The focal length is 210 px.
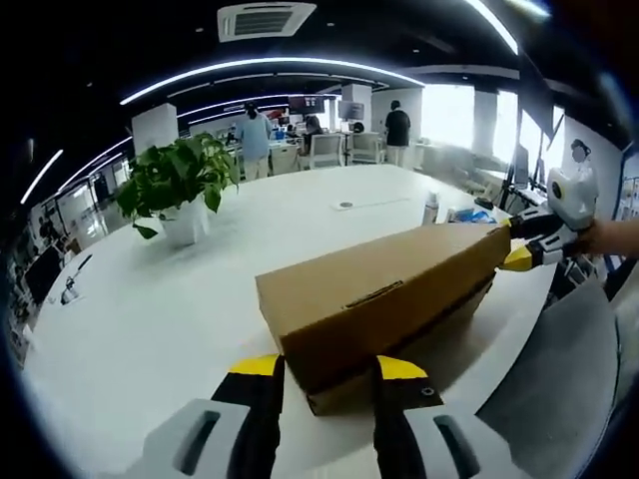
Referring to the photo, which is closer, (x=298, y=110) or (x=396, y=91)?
(x=298, y=110)

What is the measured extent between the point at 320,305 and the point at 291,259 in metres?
0.31

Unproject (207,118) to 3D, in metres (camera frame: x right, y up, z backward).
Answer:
(-3.681, 4.289, -4.446)

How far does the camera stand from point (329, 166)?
2.65 metres

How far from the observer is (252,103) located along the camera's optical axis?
2042mm

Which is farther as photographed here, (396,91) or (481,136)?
(396,91)

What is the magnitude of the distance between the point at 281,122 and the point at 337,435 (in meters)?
7.07

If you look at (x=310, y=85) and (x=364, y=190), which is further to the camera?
(x=310, y=85)

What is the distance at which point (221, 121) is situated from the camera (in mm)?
4730

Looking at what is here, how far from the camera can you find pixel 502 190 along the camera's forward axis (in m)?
0.83

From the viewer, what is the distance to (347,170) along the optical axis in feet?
3.57

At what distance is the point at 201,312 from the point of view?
304 mm

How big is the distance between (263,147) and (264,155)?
0.384ft

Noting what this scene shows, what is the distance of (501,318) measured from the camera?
267 millimetres

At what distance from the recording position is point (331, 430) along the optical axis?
17.0cm

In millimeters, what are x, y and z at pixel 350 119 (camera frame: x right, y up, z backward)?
(379, 2496, -3097)

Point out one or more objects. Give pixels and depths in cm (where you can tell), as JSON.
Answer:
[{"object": "white tabletop", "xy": [149, 319]}, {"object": "shoe box", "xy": [384, 305], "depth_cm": 11.7}, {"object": "potted plant", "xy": [181, 191], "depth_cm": 37.4}]

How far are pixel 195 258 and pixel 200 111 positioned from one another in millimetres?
6763
